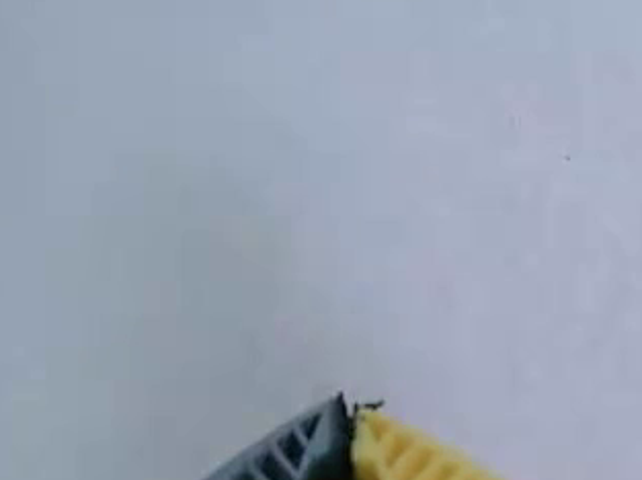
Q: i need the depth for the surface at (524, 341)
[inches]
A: roughly 8.0 inches
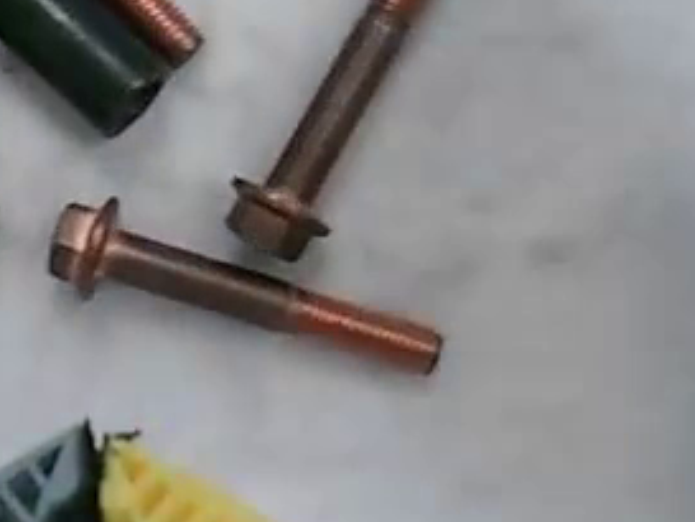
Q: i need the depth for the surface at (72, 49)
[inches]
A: roughly 8.3 inches
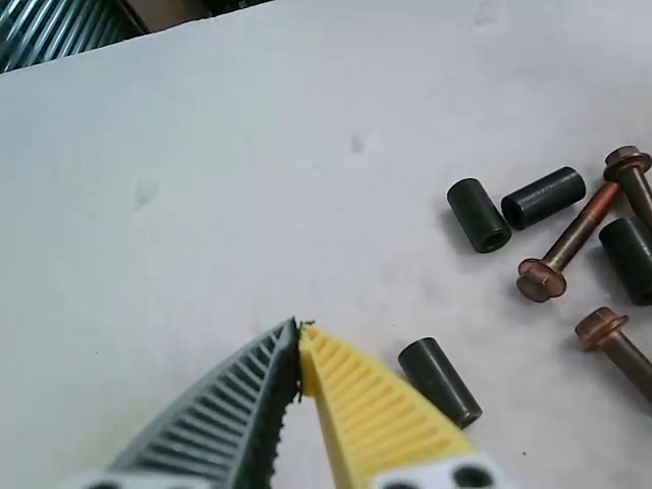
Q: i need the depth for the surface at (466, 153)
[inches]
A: roughly 11.0 inches
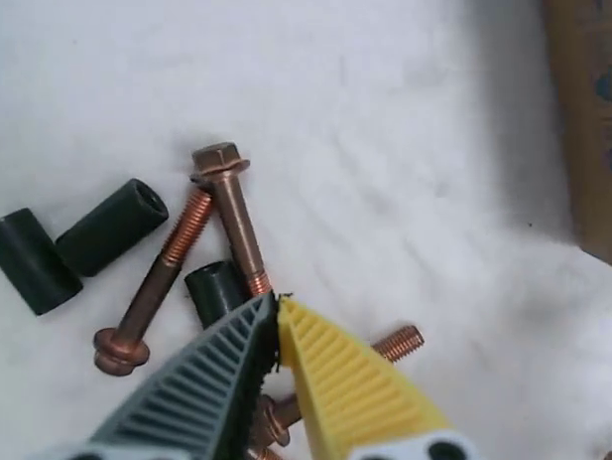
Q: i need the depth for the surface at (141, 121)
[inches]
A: roughly 6.2 inches
